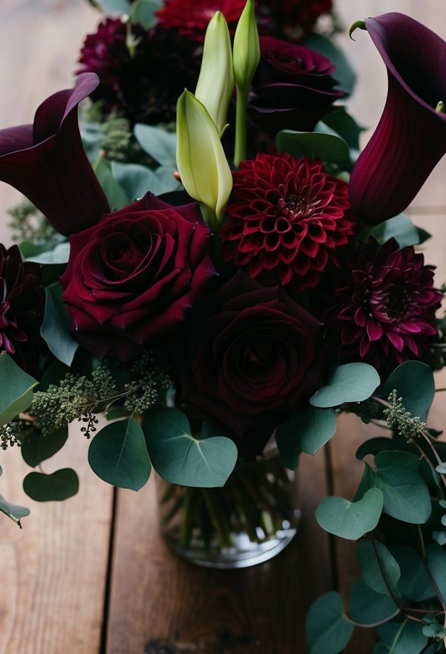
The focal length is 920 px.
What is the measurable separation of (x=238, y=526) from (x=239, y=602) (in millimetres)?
61

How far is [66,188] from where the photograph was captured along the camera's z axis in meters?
0.60

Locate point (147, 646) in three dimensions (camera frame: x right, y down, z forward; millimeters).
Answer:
(-59, 249, 726)

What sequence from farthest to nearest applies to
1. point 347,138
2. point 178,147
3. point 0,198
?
1. point 0,198
2. point 347,138
3. point 178,147

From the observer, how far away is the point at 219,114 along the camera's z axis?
1.95 ft

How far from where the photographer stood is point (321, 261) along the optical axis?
56 cm

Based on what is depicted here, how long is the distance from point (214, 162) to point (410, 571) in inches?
12.5

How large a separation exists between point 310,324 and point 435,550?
194 millimetres

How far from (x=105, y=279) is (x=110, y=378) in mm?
77

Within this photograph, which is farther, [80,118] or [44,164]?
[80,118]

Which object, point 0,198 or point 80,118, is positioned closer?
point 80,118

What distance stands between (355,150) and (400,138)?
0.17m

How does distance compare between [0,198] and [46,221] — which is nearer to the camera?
[46,221]

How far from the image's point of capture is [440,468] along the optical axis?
58 cm

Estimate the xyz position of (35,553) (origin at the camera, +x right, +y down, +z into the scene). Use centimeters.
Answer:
(-16, 19, 79)

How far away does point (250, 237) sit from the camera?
22.3 inches

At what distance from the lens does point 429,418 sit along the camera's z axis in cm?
88

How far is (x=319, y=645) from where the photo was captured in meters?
0.69

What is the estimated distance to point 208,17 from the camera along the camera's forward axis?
0.75 m

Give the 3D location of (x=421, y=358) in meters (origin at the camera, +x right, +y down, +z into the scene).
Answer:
(0.13, 0.02, 0.62)

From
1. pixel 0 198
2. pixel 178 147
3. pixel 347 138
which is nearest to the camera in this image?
pixel 178 147

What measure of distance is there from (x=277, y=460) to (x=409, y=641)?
17 cm

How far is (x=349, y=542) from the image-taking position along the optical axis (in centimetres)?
79
